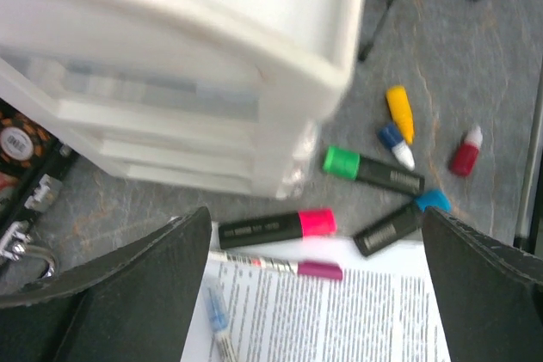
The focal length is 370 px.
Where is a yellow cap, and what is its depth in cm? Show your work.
Pixel: (397, 99)
Edge pixels: (393, 86), (410, 144)
Span in the image = √((410 − 393)² + (144 − 86)²) = 60 px
Physical span ≈ 6.5 cm
Distance = focal length × physical span ÷ span in the image = 370 × 6.5 ÷ 60 = 40.1 cm
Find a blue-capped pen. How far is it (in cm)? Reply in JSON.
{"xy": [217, 309], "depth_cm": 30.8}
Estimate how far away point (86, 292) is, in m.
0.071
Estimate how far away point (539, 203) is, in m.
0.404
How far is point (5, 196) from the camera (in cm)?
28.5
